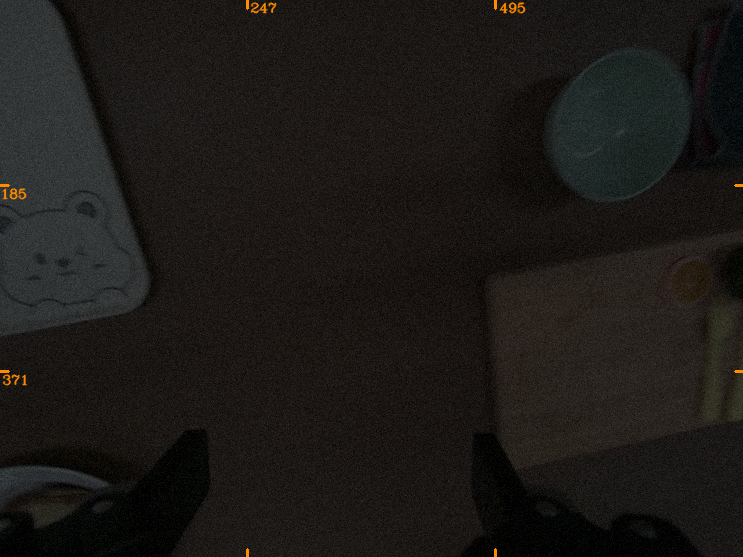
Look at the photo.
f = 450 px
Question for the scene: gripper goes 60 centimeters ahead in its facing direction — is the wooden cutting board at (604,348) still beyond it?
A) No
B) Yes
A
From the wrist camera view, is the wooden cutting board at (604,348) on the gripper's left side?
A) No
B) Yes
A
